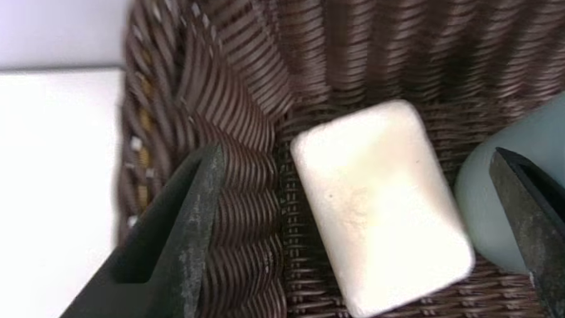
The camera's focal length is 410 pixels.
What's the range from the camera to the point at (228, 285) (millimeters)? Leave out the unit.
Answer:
154
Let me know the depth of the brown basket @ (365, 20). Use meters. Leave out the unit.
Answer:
0.164
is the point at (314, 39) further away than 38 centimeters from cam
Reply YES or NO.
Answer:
NO.
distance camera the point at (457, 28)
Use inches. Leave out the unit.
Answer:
6.5
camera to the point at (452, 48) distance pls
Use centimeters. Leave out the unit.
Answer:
17.9
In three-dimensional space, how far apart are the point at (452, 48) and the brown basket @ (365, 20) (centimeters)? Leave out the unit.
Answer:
4.7
